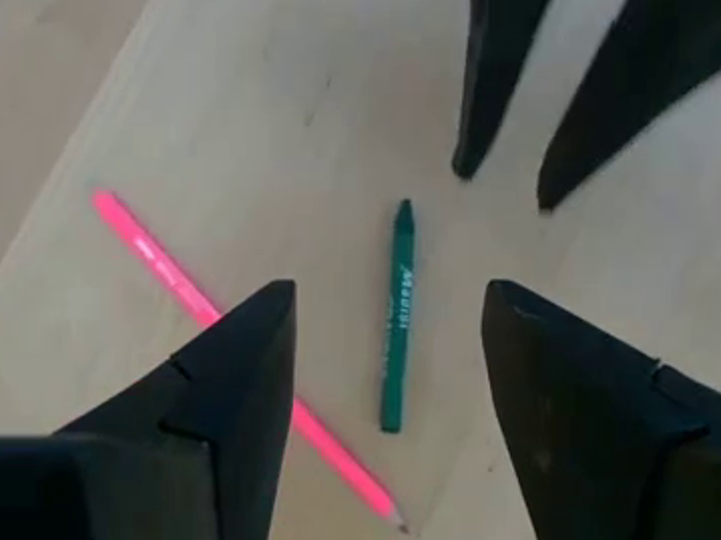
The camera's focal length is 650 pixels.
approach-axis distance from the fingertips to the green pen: 122 millimetres
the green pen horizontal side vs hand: Right
